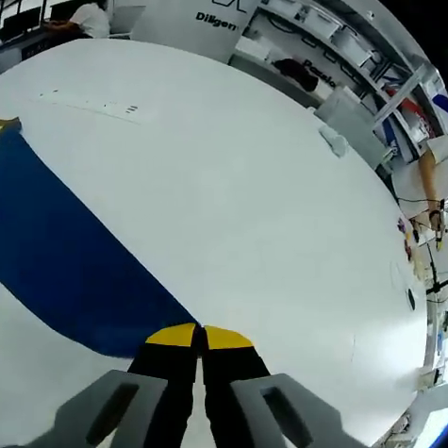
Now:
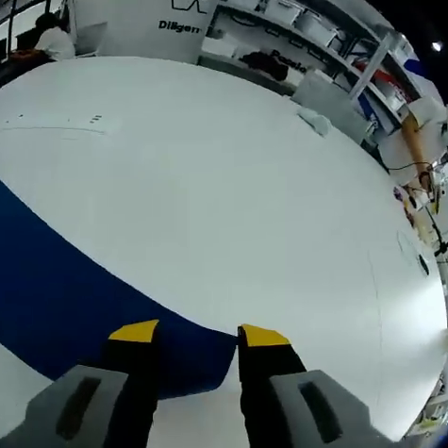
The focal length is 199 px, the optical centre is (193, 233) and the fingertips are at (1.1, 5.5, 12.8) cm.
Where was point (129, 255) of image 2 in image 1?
[152, 243]
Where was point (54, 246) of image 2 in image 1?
[85, 226]
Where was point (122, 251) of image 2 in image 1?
[146, 239]
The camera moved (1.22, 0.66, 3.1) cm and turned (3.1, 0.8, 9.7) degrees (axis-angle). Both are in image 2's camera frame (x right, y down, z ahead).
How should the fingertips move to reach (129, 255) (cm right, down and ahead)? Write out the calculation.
Match in image 1: (152, 243)
Lens distortion: small
With the camera's turn undone = (152, 243) rotated by (-3.1, -0.8, -9.7) degrees = (152, 261)
Parallax in x = 152 - 129 = 23 px
Pixels from centre = 152 - 193 = -41 px
Depth = (focal length * move right - pixels from centre * move ahead) / parallax = (199 * 1.22 - (-41) * 3.1) / 23 = (242.78 - (-127.1)) / 23 = 369.88 / 23 = 16.1 cm
Right of the camera ≈ -5.4 cm
Down from the camera ≈ 1.9 cm
Offset = (right, down, depth) - fingertips = (-5.4, 1.9, 16.1) - (1.1, 5.5, 12.8) = (-6.5, -3.6, 3.3) cm
If I closed now, would that point be between the fingertips? no
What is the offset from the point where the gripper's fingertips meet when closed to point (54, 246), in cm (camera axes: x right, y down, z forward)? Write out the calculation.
Match in image 1: (85, 226)
Lens distortion: too large to triangulate
Depth by eye ≈ 14.4 cm
Right of the camera ≈ -12.2 cm
Down from the camera ≈ 1.2 cm
Offset = (right, down, depth) - fingertips = (-12.2, 1.2, 14.4) - (1.1, 5.5, 12.8) = (-13.3, -4.3, 1.6) cm
If I closed now, would that point be between the fingertips? no
